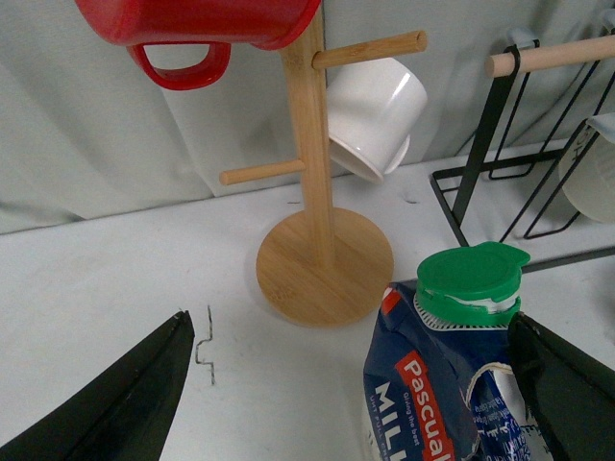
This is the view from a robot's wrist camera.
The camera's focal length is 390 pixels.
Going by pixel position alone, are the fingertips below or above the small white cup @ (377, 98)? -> below
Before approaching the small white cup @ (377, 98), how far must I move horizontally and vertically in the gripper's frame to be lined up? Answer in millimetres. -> 36 mm to the right / 23 mm up
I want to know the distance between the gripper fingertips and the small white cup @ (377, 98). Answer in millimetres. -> approx 185 mm
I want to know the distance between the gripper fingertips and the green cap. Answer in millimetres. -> approx 46 mm
